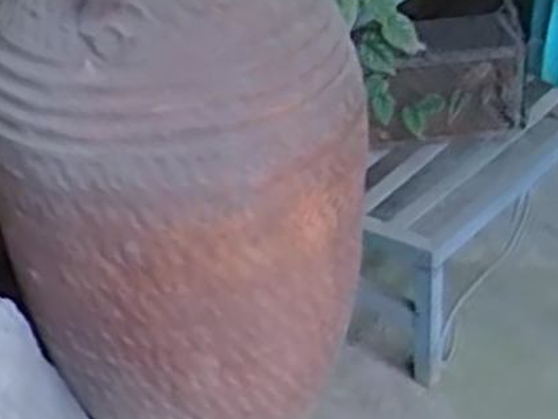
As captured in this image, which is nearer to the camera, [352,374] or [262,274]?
[262,274]

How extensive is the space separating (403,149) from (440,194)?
0.091 meters

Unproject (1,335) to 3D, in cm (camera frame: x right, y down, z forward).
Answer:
(-26.2, 11.9, 94.9)

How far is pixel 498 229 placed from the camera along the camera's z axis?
4.779ft

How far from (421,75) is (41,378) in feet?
2.078

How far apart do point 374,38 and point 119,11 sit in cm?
44.6

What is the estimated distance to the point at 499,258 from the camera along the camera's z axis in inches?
57.01

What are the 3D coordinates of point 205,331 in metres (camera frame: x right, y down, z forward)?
(-0.068, 0.113, 0.924)

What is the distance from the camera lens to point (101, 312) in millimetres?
922

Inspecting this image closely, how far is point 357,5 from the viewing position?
1.250 metres

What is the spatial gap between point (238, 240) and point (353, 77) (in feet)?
0.649

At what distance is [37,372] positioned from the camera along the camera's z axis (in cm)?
100.9

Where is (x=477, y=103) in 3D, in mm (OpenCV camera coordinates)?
(261, -140, 1321)

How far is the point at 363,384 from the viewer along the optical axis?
128.2 cm

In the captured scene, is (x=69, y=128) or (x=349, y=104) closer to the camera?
(x=69, y=128)

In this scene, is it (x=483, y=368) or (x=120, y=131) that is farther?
(x=483, y=368)

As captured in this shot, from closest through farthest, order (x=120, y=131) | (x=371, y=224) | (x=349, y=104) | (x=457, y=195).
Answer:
(x=120, y=131) → (x=349, y=104) → (x=371, y=224) → (x=457, y=195)

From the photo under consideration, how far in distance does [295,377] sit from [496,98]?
529 mm

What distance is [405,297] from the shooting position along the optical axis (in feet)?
4.177

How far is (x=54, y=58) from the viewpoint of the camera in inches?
32.82

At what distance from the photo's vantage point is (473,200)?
1292 mm

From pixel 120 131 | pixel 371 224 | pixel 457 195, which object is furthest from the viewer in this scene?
pixel 457 195

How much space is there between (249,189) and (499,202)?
0.522 metres
